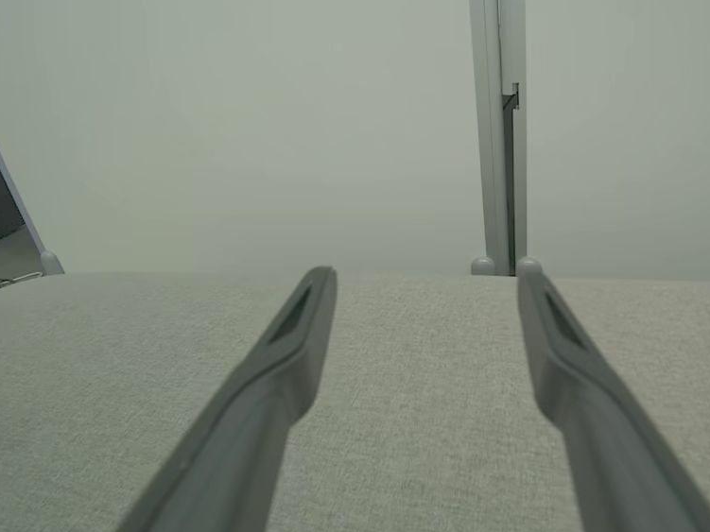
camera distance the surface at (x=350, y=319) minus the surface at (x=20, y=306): -0.17 meters
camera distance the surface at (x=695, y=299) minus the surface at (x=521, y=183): -0.30 meters
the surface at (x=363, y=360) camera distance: 0.32 meters
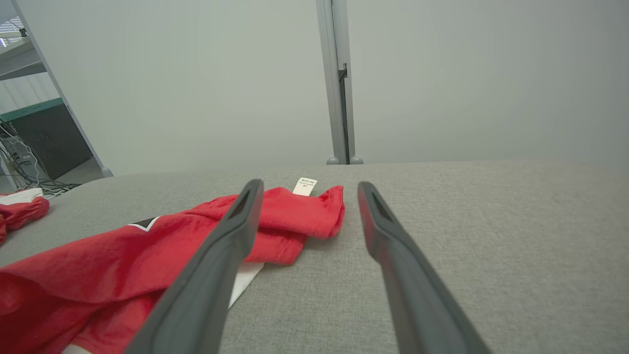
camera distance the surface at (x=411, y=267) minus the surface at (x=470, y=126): -0.53 meters
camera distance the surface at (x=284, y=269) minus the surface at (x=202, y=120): -0.53 meters
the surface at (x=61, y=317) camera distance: 0.19 meters
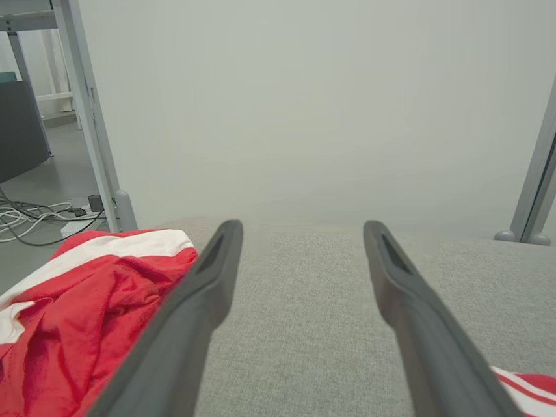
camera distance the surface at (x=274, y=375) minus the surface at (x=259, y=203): -0.57 meters
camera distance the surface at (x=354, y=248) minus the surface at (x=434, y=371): 0.33 meters
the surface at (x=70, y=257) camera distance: 0.30 meters
